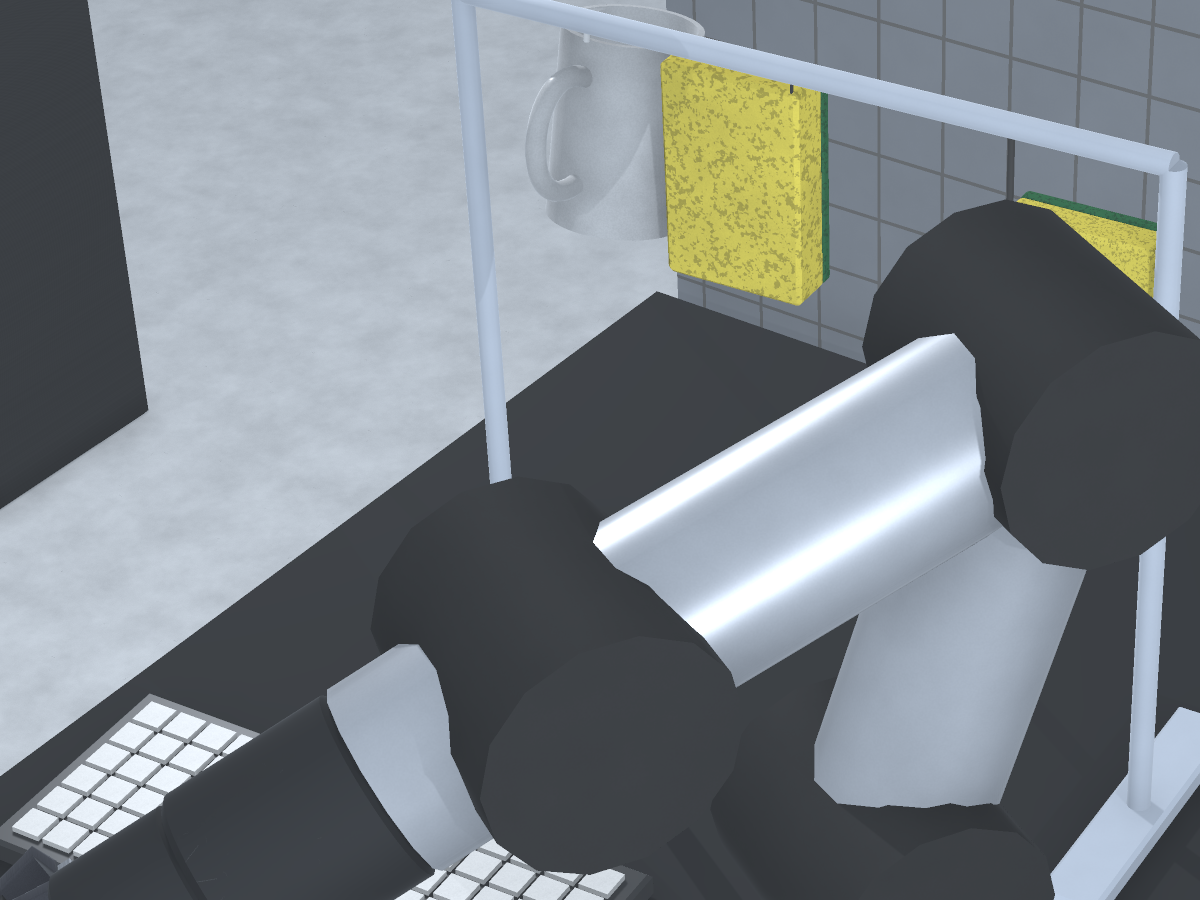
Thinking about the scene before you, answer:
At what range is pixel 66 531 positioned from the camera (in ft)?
11.12

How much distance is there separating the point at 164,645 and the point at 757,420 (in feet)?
4.69

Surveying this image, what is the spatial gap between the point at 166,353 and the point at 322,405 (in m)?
0.22

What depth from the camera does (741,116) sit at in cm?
150.7

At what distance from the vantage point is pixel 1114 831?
5.156ft

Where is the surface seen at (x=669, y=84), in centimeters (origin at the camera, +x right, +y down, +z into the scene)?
(3.2, -16.9, 152.1)

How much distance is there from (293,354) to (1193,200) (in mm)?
1980

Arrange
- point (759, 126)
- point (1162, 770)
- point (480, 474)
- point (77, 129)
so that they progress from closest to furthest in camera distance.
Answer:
point (759, 126) < point (1162, 770) < point (480, 474) < point (77, 129)

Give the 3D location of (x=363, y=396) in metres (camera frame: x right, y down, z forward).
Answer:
(-0.257, -0.058, 3.577)

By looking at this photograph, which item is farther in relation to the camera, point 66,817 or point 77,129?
point 77,129

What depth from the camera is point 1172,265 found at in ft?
4.64

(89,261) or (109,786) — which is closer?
(109,786)

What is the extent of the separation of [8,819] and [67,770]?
0.04 meters

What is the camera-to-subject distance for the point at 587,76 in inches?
60.61

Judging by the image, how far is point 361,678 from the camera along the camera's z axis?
1.14 metres

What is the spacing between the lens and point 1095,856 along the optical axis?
1.56 m

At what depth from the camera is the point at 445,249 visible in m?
3.83
